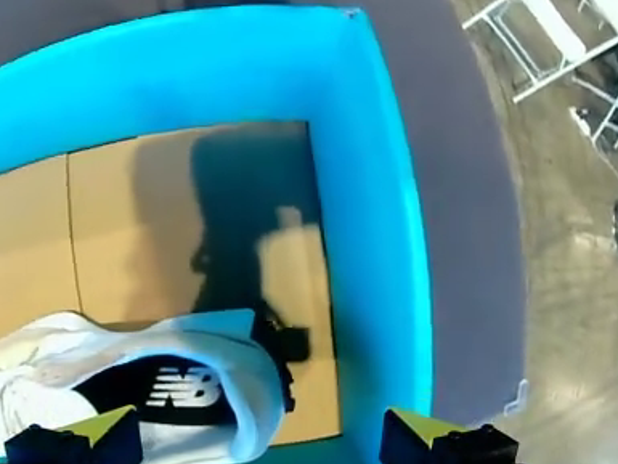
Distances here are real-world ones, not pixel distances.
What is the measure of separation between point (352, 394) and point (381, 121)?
194 mm

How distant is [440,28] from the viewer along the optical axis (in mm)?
345

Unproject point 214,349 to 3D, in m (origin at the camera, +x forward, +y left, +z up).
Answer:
(0.177, 0.053, -0.065)

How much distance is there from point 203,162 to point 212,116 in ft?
0.13

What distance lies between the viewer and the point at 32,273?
0.730 feet

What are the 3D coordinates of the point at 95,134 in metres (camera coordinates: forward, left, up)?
(0.228, 0.167, 0.087)

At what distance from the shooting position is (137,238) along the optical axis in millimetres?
248

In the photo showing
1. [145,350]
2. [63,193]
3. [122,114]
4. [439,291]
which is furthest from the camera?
[439,291]

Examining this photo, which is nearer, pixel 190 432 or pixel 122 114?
pixel 190 432

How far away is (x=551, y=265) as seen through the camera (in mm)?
1339

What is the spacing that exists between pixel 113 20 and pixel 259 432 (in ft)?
1.28

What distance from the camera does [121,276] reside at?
0.24 metres

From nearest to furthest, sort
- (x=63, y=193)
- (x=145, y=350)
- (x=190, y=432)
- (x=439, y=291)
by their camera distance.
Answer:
(x=145, y=350) → (x=190, y=432) → (x=63, y=193) → (x=439, y=291)

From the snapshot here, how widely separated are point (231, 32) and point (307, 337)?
227 millimetres

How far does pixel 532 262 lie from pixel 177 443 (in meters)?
1.58

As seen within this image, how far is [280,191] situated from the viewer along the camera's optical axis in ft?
0.91

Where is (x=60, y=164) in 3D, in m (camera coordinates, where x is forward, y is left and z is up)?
(0.237, 0.214, 0.069)

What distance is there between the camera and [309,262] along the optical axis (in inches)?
10.84

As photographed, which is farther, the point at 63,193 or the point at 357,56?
the point at 63,193

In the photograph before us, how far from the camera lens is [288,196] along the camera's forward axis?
10.91 inches

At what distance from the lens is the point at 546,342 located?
51.59 inches

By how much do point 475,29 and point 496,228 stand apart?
63.92 inches

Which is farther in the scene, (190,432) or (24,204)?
(24,204)
